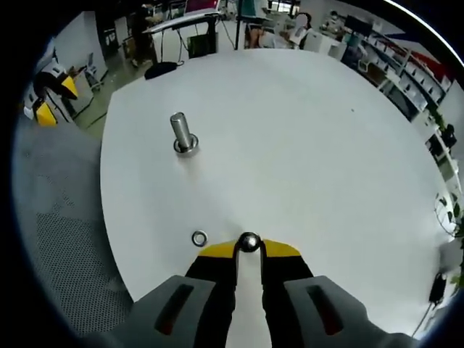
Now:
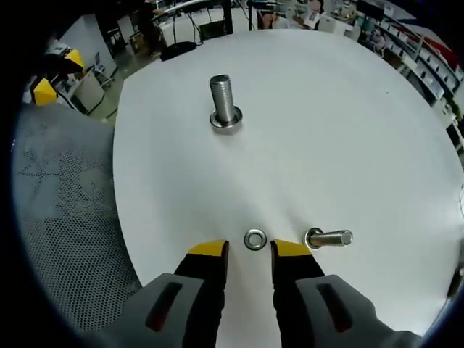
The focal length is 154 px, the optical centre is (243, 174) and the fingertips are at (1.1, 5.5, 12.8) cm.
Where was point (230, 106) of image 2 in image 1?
[187, 137]
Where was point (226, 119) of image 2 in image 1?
[186, 146]
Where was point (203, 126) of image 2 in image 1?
[170, 149]
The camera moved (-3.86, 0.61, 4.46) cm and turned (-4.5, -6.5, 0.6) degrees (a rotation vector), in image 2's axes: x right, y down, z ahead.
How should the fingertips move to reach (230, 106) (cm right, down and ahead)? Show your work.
In image 1: (187, 137)
Lens distortion: too large to triangulate
Depth ≈ 14.6 cm
Right of the camera ≈ -1.4 cm
Down from the camera ≈ -6.9 cm
From the fingertips = (right, down, depth) − fingertips = (-1.4, -6.9, 14.6) − (1.1, 5.5, 12.8) = (-2.5, -12.4, 1.8) cm
Between the fingers? no
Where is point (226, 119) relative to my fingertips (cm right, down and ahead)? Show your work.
In image 1: (186, 146)
Lens distortion: too large to triangulate
Depth ≈ 15.9 cm
Right of the camera ≈ -1.9 cm
Down from the camera ≈ -5.9 cm
From the fingertips = (right, down, depth) − fingertips = (-1.9, -5.9, 15.9) − (1.1, 5.5, 12.8) = (-3.0, -11.4, 3.1) cm
Between the fingers? no
